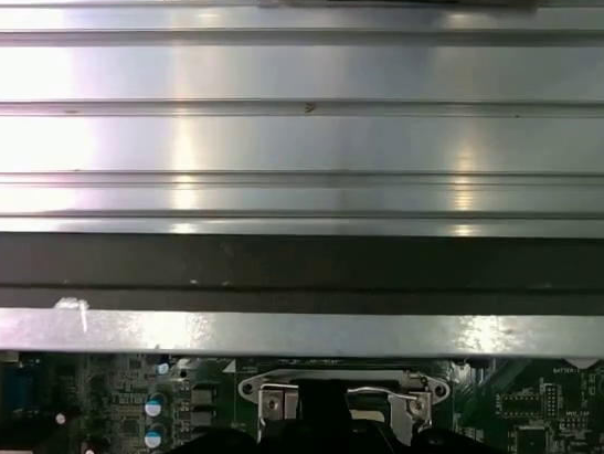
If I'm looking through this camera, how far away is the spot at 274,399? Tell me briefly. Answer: The depth of the spot at 274,399 is 0.208 meters.
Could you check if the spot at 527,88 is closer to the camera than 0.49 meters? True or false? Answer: True
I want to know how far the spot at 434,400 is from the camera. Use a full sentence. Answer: In this image, the depth of the spot at 434,400 is roughly 0.213 meters.
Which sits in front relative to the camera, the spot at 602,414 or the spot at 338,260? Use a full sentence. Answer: Of the spot at 602,414 and the spot at 338,260, the camera is closer to the spot at 338,260.
